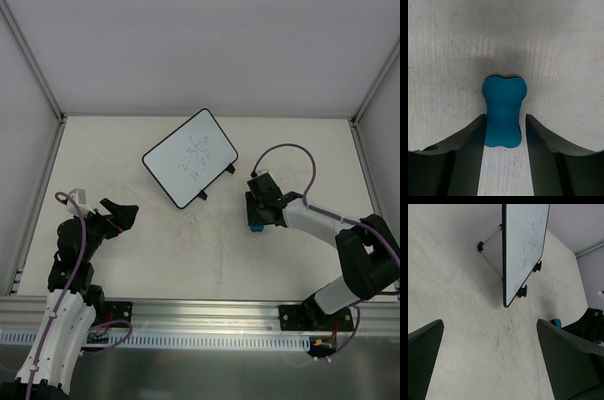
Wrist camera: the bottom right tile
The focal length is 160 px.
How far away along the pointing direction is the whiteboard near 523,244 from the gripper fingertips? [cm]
The remaining forward travel before the fingers are even with the whiteboard near 523,244 is 22.5cm.
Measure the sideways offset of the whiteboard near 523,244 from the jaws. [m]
Relative to the jaws, the side-to-side position of the whiteboard near 523,244 is 0.068m right.
